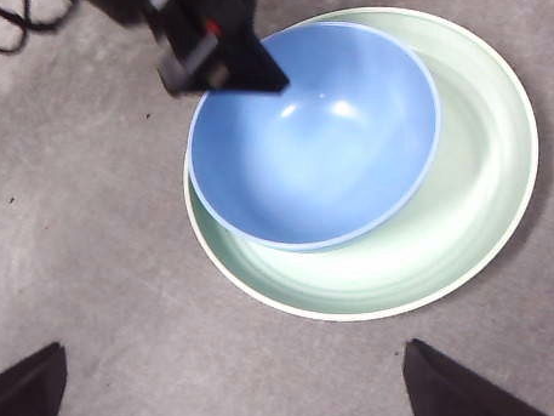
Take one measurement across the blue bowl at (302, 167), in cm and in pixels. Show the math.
Real size ≈ 13.6 cm
Edge pixels: (224, 226), (409, 51)
Size in pixels = sqrt((409 - 224)^2 + (226 - 51)^2) = 255 px
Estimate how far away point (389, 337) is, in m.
0.299
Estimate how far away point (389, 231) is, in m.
0.316
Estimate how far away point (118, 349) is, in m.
0.343
